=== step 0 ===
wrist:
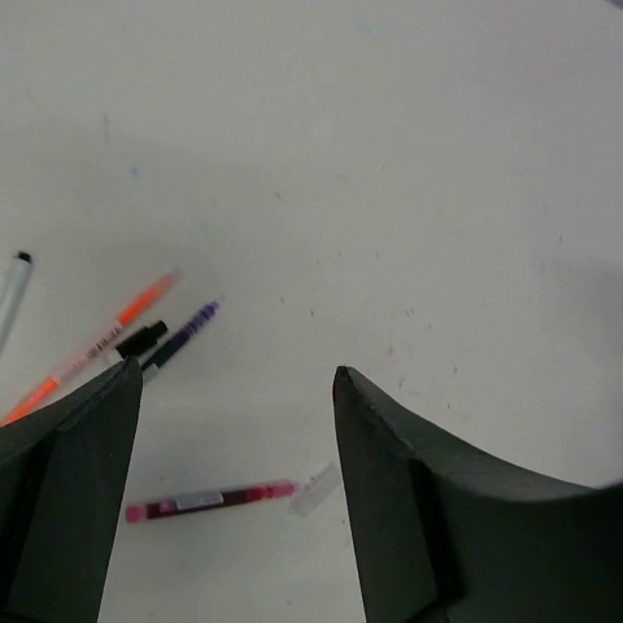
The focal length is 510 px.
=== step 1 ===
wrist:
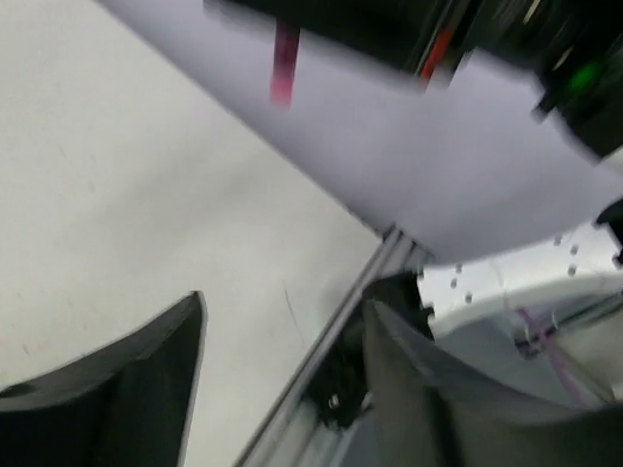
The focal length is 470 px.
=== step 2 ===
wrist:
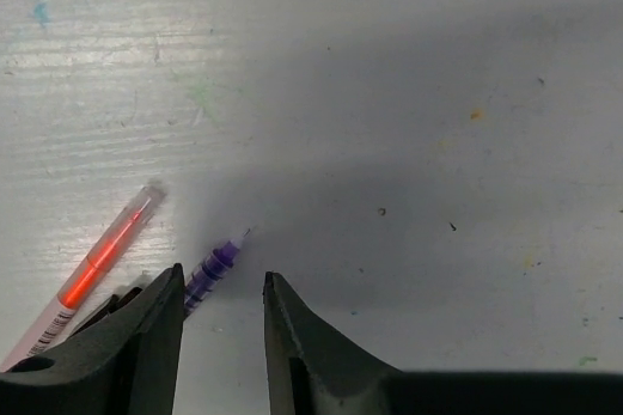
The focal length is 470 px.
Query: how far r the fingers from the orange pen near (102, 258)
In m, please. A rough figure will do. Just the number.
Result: 0.05
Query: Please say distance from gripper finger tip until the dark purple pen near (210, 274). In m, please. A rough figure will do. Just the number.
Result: 0.02
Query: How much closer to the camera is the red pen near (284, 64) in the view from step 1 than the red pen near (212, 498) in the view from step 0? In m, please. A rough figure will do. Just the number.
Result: 0.14
